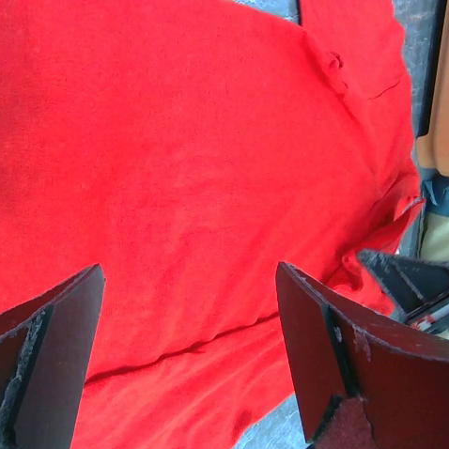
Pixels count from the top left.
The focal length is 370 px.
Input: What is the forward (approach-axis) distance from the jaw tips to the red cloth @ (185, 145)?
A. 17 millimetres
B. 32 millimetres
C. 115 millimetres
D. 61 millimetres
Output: C.
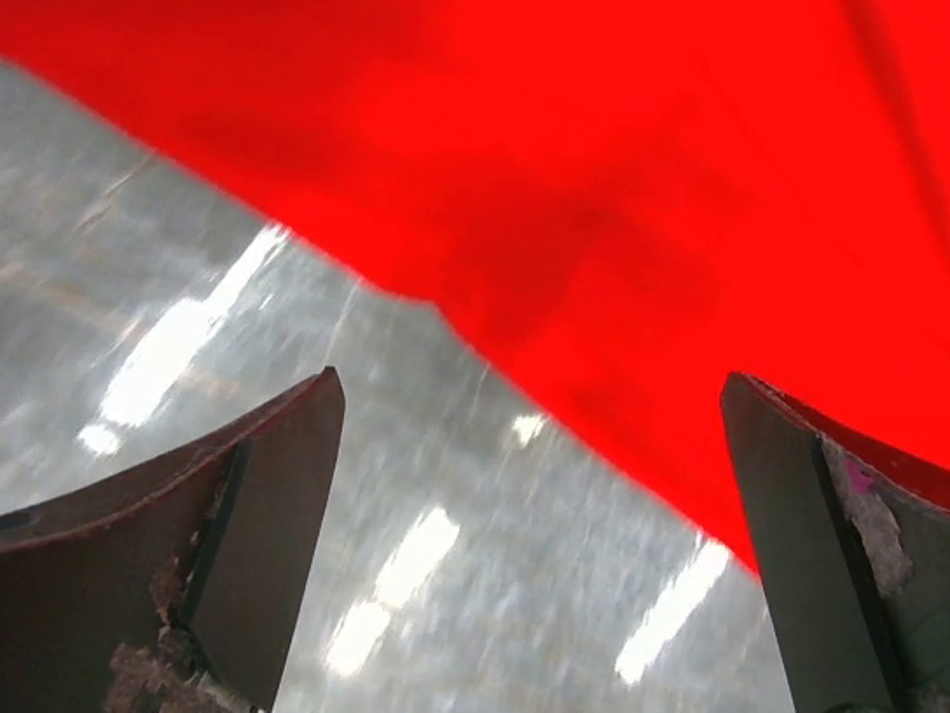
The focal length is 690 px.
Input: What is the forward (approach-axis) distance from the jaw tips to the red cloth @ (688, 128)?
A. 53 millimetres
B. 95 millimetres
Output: B.
